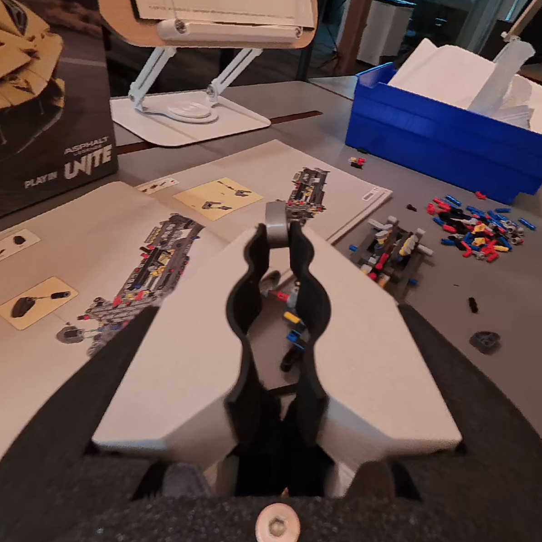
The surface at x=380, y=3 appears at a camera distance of 4623 millimeters.
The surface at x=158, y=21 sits 381 millimeters from the camera.
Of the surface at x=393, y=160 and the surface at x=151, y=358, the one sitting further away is the surface at x=393, y=160.
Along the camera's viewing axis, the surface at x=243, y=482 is 188 millimeters out.
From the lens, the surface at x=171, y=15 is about 383 millimeters away.
